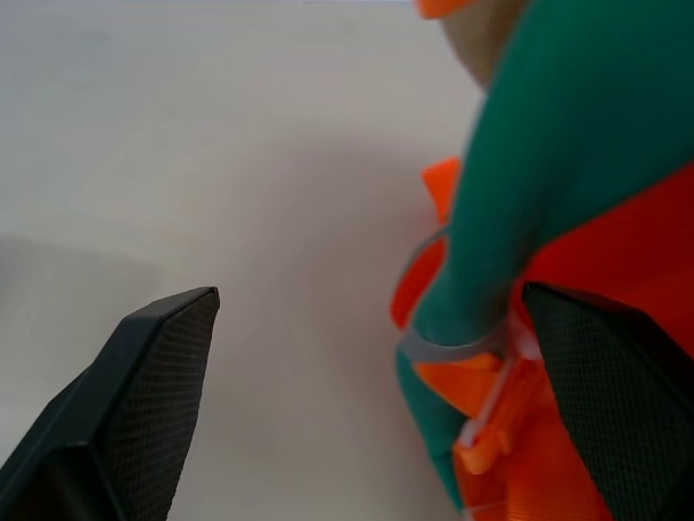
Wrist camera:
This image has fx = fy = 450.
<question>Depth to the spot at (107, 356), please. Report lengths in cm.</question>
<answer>6.8</answer>
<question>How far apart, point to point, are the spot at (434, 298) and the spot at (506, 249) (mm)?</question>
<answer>21</answer>
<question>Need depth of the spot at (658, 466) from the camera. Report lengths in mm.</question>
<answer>64</answer>
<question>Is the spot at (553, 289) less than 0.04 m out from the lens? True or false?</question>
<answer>False</answer>
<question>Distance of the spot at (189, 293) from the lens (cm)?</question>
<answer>9.6</answer>
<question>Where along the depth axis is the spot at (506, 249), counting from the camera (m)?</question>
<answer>0.085</answer>
